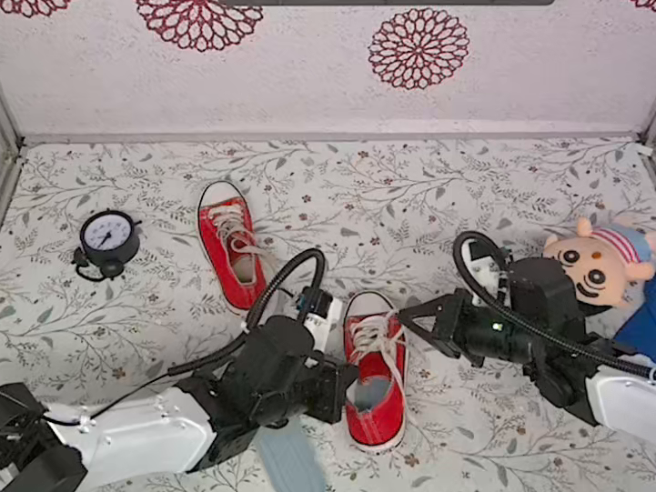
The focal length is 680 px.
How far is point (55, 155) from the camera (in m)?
1.214
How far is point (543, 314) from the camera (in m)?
0.680
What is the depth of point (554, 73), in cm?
117.9
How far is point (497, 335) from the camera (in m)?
0.752
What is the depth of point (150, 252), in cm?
108.0
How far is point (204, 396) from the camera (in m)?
0.660
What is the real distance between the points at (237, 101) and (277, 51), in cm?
13.5
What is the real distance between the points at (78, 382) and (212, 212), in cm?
32.0
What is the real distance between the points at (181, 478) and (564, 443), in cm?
49.8
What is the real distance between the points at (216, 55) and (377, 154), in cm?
33.1
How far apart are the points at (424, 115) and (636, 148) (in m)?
0.393
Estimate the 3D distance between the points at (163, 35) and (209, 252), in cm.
36.9
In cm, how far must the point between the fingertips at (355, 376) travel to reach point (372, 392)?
4.9
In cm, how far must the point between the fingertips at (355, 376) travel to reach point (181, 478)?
25.5
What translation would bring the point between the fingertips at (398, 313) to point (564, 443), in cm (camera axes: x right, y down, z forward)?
22.1, 17.5, 2.9
